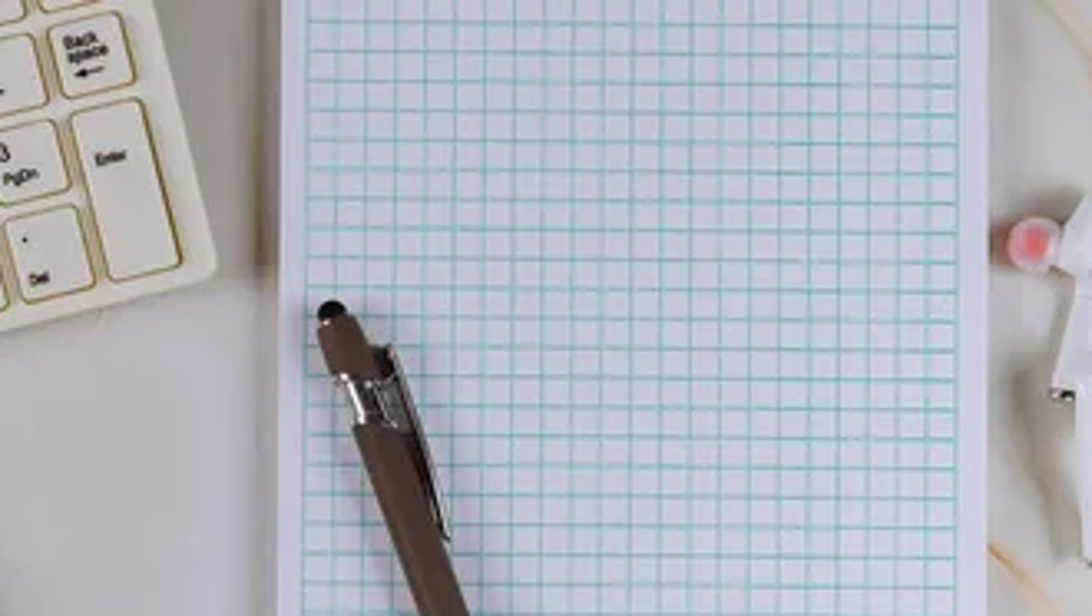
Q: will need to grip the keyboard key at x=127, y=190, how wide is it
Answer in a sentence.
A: The real width of the keyboard key at x=127, y=190 is roughly 0.014 metres.
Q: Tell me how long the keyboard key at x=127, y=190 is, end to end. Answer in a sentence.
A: The longest side of the keyboard key at x=127, y=190 is approximately 0.035 metres.
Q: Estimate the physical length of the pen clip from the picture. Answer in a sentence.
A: The length of the pen clip is about 0.041 metres.
